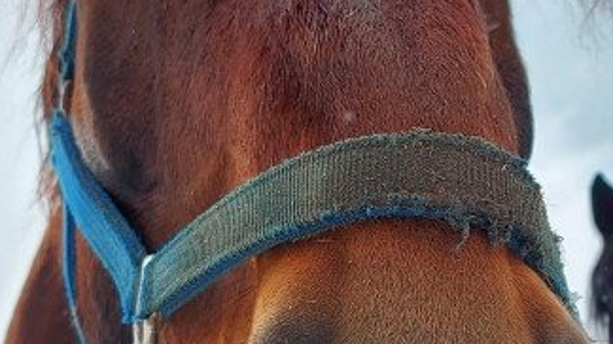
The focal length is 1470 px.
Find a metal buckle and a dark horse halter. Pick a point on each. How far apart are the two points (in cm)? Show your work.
Metal buckle: pixel (144, 337), depth ≈ 72.8 cm
Dark horse halter: pixel (284, 220), depth ≈ 60.0 cm
Offset in the image plane ≈ 9.0 cm
Depth offset = 72.8 - 60.0 = 12.8 cm
Straight-line distance = √(offset in the image plane² + depth offset²) = √(9.0² + 12.8²) = 15.6 cm
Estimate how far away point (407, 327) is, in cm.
55.2
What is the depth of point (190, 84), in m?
0.691
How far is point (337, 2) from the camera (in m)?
0.625
